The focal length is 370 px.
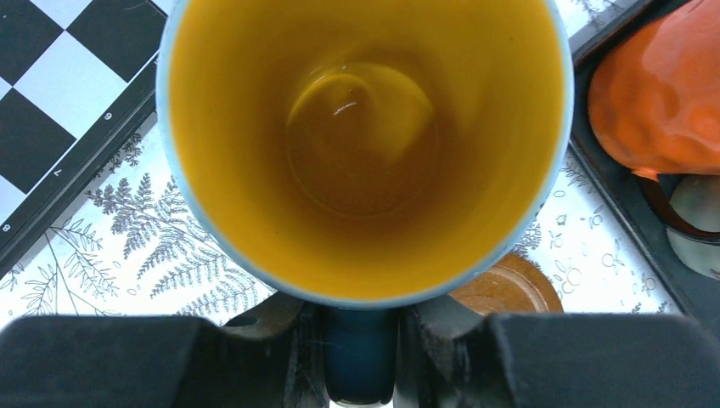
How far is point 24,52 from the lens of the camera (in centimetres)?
16.8

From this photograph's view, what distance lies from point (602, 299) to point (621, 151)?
3.65 inches

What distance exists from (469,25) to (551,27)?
0.082 ft

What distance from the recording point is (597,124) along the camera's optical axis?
8.16 inches

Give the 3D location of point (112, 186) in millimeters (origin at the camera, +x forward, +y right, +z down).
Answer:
(195, -134, -12)

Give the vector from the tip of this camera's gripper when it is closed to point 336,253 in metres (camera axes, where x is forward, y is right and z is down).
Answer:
(-0.053, -0.006, -0.006)

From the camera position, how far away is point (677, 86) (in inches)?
6.13

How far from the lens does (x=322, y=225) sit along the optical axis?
0.115 meters

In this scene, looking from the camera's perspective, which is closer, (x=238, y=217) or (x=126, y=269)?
(x=238, y=217)

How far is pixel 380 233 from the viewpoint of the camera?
11.5 centimetres

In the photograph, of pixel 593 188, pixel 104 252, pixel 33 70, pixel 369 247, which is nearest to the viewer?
pixel 369 247

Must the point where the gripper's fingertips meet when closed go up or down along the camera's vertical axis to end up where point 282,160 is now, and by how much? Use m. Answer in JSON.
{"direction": "up", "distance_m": 0.035}

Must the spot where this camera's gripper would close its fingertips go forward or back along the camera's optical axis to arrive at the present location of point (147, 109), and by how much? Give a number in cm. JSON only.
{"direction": "forward", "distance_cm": 2.6}

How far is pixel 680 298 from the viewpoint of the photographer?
0.231m

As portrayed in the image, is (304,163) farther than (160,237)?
No

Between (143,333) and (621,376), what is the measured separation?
0.041m

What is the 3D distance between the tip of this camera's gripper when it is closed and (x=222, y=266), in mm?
95

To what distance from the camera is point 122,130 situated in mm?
174

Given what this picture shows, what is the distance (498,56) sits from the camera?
3.51 inches

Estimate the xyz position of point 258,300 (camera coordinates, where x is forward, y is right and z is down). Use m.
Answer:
(0.206, -0.059, 0.052)

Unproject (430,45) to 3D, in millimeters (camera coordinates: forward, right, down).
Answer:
(111, 20, -49)

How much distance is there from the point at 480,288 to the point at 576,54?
0.138m

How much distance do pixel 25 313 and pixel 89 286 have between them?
0.035 meters

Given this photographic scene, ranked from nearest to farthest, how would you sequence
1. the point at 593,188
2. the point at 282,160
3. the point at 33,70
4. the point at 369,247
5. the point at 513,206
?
the point at 513,206
the point at 369,247
the point at 282,160
the point at 33,70
the point at 593,188

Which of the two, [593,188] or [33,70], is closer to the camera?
[33,70]

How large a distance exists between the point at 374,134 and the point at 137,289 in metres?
0.160

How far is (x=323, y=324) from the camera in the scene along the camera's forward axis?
99 millimetres
